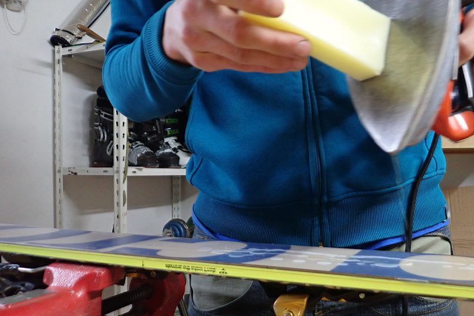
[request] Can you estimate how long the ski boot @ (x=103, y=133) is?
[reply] 302 mm
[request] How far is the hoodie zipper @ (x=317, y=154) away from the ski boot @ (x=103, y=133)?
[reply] 1239 mm
